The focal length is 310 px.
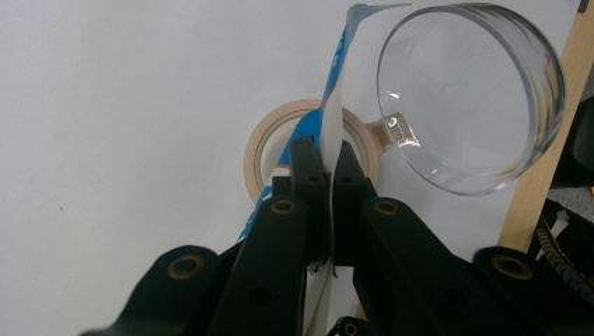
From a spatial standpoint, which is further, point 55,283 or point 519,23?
point 55,283

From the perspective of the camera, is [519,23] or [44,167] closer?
[519,23]

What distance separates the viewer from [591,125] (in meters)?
0.320

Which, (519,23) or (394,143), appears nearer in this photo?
(519,23)

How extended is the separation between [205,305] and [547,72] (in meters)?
0.114

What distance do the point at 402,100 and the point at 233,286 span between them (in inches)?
5.26

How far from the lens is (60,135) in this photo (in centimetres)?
26.5

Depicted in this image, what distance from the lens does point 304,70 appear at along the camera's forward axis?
0.275m

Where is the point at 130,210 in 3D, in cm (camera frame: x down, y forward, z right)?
(3.7, 26.4, -14.5)

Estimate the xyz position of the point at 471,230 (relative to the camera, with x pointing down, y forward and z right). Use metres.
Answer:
(0.056, 0.274, 0.158)

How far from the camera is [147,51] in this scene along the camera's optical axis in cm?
27.1

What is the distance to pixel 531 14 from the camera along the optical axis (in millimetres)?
287

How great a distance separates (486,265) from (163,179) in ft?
0.845

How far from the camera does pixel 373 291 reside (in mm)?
75

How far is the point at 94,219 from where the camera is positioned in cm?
26.2

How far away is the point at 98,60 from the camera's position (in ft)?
0.884

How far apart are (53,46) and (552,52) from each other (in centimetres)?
35.2

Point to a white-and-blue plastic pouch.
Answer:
[332, 105]
